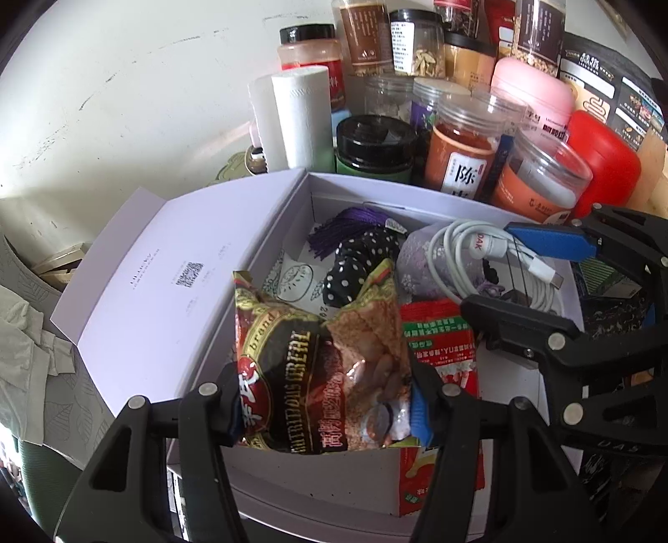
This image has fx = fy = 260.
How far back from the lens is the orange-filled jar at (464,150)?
~170 mm
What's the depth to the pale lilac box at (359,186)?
~194 mm
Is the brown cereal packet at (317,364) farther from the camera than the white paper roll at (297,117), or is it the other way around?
The white paper roll
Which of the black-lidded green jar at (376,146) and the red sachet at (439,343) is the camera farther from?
The black-lidded green jar
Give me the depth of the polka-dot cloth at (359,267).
~144 mm
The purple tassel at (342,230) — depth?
~195 mm
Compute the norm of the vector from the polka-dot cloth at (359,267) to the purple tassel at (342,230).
~59 mm
